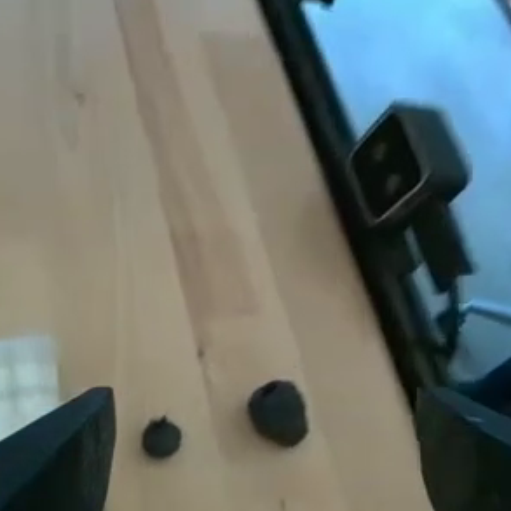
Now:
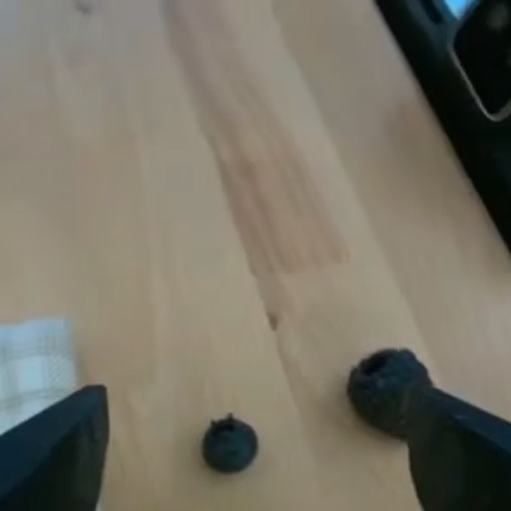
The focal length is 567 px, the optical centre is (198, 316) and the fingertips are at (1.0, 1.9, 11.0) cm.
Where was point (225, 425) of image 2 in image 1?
[159, 423]
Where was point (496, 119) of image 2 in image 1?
[374, 225]
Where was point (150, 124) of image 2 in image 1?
[123, 195]
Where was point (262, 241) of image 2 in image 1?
[197, 293]
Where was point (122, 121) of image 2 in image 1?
[103, 190]
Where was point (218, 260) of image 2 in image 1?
[164, 304]
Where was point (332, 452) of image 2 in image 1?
[234, 450]
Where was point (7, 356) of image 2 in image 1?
[10, 361]
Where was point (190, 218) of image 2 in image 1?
[146, 270]
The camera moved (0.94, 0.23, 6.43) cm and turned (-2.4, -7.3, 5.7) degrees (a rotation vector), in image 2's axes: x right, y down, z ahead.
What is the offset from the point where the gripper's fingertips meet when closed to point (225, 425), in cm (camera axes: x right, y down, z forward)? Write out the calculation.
Same point in image 1: (159, 423)
Lens distortion: small
With the camera's turn undone = (159, 423) rotated by (2.4, 7.3, -5.7) degrees = (241, 398)
Disparity in y = 398 - 425 = -27 px
Pixels from centre = 398 - 316 = 82 px
Depth = (focal length * move down - pixels from centre * move ahead) / disparity = (567 * 0.23 - 82 * 6.43) / (-27) = (130.41 - 527.26) / (-27) = -396.85 / (-27) = 14.7 cm
Right of the camera = (x - centre x) * depth / focal length = (225 - 198) * 14.7 / 567 = 0.7 cm
Down from the camera = (y - centre y) * depth / focal length = (425 - 316) * 14.7 / 567 = 2.8 cm
From the fingertips = (right, down, depth) - fingertips = (0.7, 2.8, 14.7) - (1.0, 1.9, 11.0) = (-0.3, 0.9, 3.7) cm
Would closing now pinch that exact spot? no
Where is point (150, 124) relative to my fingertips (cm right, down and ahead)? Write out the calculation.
Same point in image 1: (123, 195)
Lens distortion: small
With the camera's turn undone = (123, 195) rotated by (2.4, 7.3, -5.7) degrees = (182, 176)
Disparity in y = 176 - 124 = 52 px
Pixels from centre = 176 - 316 = -140 px
Depth = (focal length * move down - pixels from centre * move ahead) / disparity = (567 * 0.23 - (-140) * 6.43) / 52 = (130.41 - (-900.2)) / 52 = 1030.61 / 52 = 19.8 cm
Right of the camera = (x - centre x) * depth / focal length = (150 - 198) * 19.8 / 567 = -1.7 cm
Down from the camera = (y - centre y) * depth / focal length = (124 - 316) * 19.8 / 567 = -6.7 cm
From the fingertips = (right, down, depth) - fingertips = (-1.7, -6.7, 19.8) - (1.0, 1.9, 11.0) = (-2.7, -8.6, 8.8) cm
Would closing now pinch that exact spot? no
